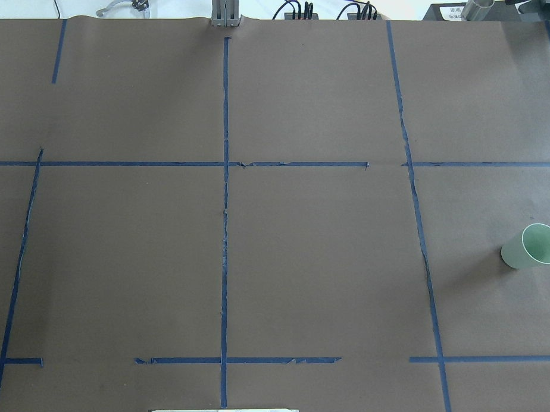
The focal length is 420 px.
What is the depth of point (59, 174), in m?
0.89
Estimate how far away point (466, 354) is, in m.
0.76
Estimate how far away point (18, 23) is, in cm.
103.3
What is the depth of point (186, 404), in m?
0.73
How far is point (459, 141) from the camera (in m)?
0.93
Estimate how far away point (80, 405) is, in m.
0.73
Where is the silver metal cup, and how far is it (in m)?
(474, 10), 1.074 m
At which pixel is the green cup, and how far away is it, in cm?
(540, 243), 79.7 cm
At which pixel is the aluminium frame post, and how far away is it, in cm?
(224, 13), 99.1 cm
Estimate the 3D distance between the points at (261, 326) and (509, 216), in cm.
56.2
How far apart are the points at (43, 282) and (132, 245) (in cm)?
18.0
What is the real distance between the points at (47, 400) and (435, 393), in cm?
68.4
